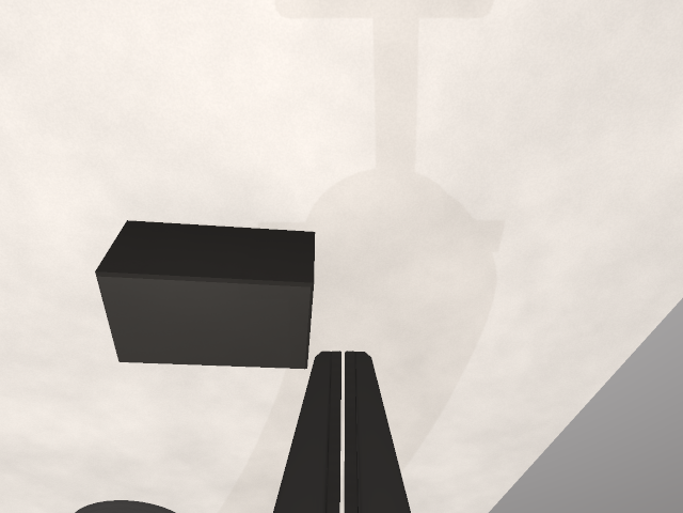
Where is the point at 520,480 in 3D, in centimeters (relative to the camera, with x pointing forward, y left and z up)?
(188.5, -70.8, -88.6)

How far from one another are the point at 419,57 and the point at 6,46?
0.141 metres

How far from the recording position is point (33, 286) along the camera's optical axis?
0.727 feet

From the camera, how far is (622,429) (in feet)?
5.581

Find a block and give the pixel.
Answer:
[209,295]

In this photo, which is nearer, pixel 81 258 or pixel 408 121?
pixel 408 121

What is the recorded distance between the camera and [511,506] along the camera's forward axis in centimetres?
200.5

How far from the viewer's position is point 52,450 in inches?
11.73

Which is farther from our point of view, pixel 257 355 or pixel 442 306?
pixel 442 306

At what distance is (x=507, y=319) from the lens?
0.244 metres

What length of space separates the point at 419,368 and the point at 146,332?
0.146 metres

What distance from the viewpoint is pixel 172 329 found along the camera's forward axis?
189 millimetres

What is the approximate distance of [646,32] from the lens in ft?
0.542

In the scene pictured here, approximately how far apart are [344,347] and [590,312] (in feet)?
0.420

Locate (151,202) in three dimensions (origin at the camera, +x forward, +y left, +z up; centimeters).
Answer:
(19.8, 7.9, 2.2)

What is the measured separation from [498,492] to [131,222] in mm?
312

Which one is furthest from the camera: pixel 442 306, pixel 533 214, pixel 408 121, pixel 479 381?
pixel 479 381

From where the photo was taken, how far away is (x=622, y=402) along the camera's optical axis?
5.278 ft
